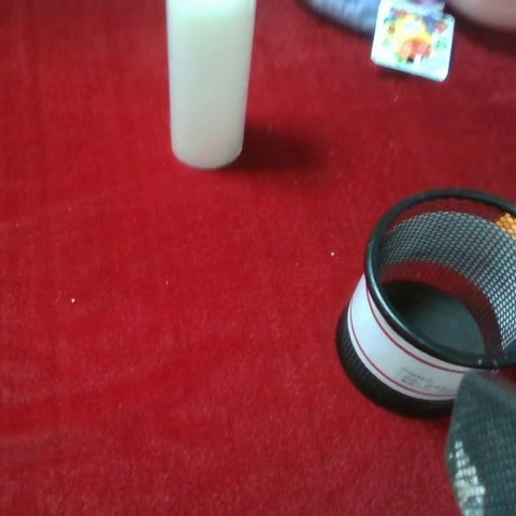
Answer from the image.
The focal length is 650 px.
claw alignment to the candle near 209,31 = 0.014 metres to the right, then 0.053 metres up
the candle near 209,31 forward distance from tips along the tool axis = 0.256 metres
